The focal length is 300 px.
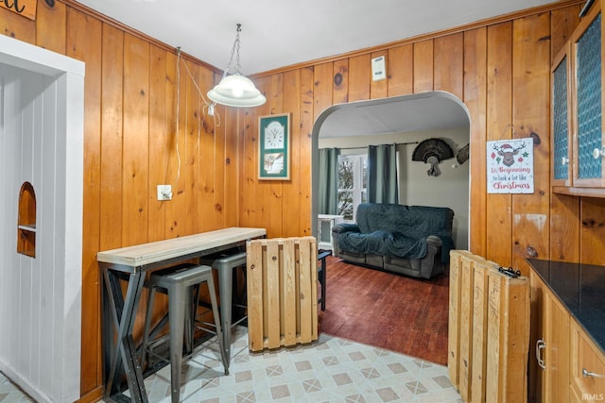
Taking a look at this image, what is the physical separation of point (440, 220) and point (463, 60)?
3030 mm

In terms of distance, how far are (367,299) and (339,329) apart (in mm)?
871

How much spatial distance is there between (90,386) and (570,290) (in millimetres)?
2483

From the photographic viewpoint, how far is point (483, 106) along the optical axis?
1.83m

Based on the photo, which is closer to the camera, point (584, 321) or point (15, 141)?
point (584, 321)

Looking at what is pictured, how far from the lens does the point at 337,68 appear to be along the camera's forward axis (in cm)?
230

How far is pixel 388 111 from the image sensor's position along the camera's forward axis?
159 inches

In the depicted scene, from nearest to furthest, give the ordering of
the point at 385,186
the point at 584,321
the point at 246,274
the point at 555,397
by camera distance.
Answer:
the point at 584,321
the point at 555,397
the point at 246,274
the point at 385,186

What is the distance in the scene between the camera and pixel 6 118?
1.88 m

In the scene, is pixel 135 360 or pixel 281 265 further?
pixel 281 265

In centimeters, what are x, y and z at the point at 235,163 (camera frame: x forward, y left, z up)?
(271, 61, 34)

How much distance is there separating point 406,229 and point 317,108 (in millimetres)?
3091

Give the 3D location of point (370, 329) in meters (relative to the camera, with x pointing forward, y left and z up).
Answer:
(2.54, -0.58, -1.10)

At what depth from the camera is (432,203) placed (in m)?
5.23

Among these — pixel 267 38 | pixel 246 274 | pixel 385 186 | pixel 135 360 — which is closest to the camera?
pixel 135 360

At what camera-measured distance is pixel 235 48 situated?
2.16 m

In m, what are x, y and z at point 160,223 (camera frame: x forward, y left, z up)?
(2.10, 1.00, -0.15)

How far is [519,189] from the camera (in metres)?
1.75

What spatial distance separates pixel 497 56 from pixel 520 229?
3.45 ft

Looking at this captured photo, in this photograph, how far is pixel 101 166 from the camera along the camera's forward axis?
175 cm

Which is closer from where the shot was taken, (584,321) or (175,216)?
(584,321)

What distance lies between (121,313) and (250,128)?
1.71m

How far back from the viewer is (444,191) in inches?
201
